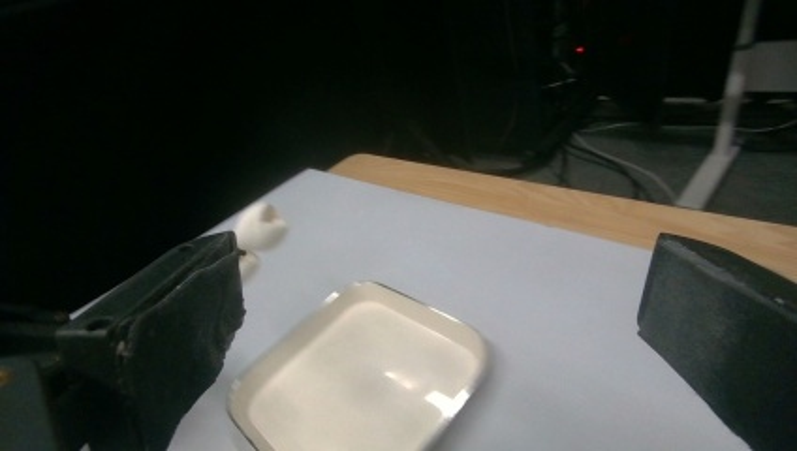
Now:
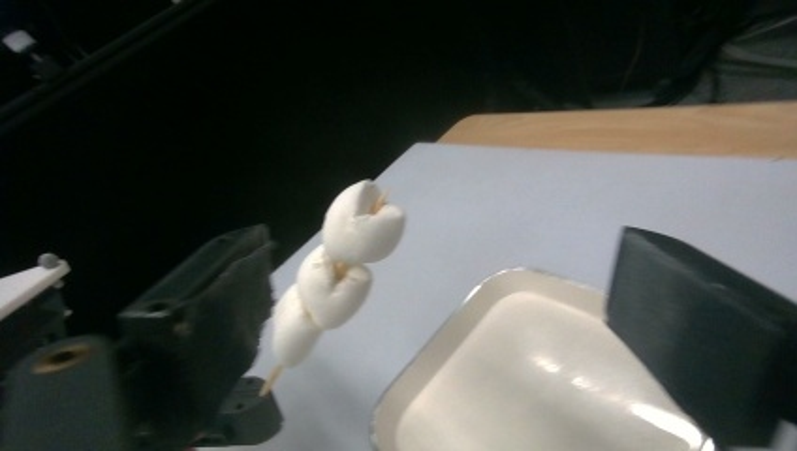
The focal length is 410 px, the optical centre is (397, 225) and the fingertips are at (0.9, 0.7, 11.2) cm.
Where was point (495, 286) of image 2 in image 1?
[348, 294]
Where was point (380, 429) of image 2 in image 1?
[236, 401]
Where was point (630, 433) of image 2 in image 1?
[415, 409]
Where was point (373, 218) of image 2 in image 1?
[268, 225]
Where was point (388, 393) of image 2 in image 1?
[248, 373]
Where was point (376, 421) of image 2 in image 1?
[234, 394]
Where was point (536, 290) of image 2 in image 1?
[380, 301]
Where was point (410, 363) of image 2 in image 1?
[270, 350]
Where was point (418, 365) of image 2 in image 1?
[277, 352]
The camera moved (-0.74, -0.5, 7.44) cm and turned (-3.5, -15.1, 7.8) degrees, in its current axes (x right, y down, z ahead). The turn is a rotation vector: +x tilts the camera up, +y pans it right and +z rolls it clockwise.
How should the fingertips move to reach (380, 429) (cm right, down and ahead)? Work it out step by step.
Same point in image 1: (236, 401)
Lens distortion: small
Corrected for the turn = (236, 401) rotated by (3.5, 15.1, -7.8) degrees = (375, 375)
Parallax in y = 375 - 429 = -54 px
Pixels from centre = 375 - 225 = 150 px
Depth = (focal length * move down - pixels from centre * move ahead) / parallax = (410 * (-0.5) - 150 * 7.44) / (-54) = (-205 - 1116) / (-54) = -1321 / (-54) = 24.5 cm
Right of the camera ≈ -1.0 cm
Down from the camera ≈ 12.4 cm
From the fingertips = (right, down, depth) - fingertips = (-1.0, 12.4, 24.5) - (0.9, 0.7, 11.2) = (-1.9, 11.7, 13.3) cm
Between the fingers? no
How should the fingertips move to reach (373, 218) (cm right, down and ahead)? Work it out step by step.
Same point in image 1: (268, 225)
Lens distortion: small
Corrected for the turn = (268, 225) rotated by (3.5, 15.1, -7.8) degrees = (379, 210)
Parallax in y = 210 - 218 = -8 px, too small to triangulate
Depth ≈ 12.6 cm
Right of the camera = (x - centre x) * depth / focal length = (373 - 397) * 12.6 / 410 = -0.7 cm
Down from the camera = (y - centre y) * depth / focal length = (218 - 225) * 12.6 / 410 = -0.2 cm
From the fingertips = (right, down, depth) - fingertips = (-0.7, -0.2, 12.6) - (0.9, 0.7, 11.2) = (-1.6, -0.9, 1.4) cm
Between the fingers? no
